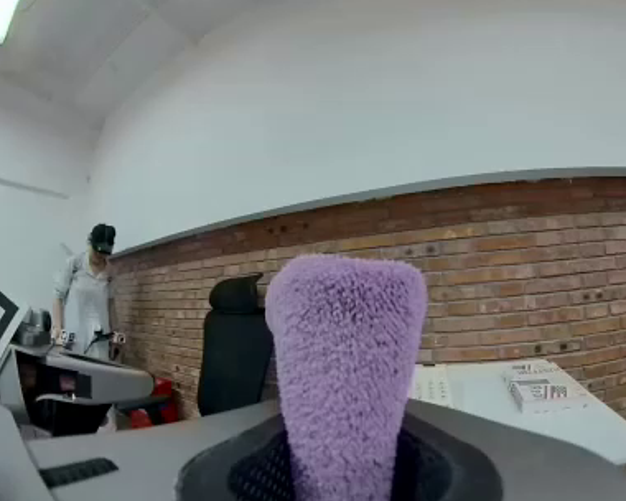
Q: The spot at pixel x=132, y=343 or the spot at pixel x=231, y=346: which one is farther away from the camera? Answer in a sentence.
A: Looking at the spot at pixel x=132, y=343 and the spot at pixel x=231, y=346, the one further back is the spot at pixel x=132, y=343.
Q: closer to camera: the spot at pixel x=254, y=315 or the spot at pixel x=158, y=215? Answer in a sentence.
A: Depth-wise, of the spot at pixel x=254, y=315 and the spot at pixel x=158, y=215, the nearer is the spot at pixel x=254, y=315.
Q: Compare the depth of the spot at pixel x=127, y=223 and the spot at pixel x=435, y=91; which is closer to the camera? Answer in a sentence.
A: Between the spot at pixel x=435, y=91 and the spot at pixel x=127, y=223, the nearer to the camera turns out to be the spot at pixel x=435, y=91.
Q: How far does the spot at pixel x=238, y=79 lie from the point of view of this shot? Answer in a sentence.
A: The estimated depth of the spot at pixel x=238, y=79 from the camera is 4.3 feet.
